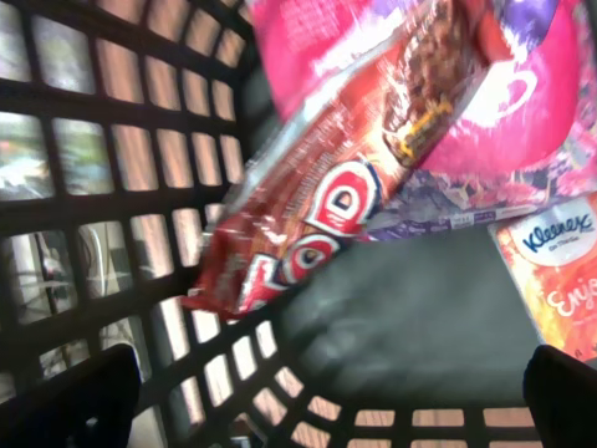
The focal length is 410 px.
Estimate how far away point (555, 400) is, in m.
0.083
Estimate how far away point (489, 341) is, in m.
0.216
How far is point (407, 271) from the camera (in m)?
0.227
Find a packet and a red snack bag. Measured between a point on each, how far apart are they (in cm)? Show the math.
Packet: at (566, 247), depth ≈ 17.7 cm
Red snack bag: at (331, 168), depth ≈ 16.3 cm
Difference in the image plane ≈ 10.9 cm
Depth difference = 17.7 - 16.3 = 1.4 cm
Straight-line distance = sqrt(difference in the image plane^2 + depth difference^2) = sqrt(10.9^2 + 1.4^2) = 11.0 cm
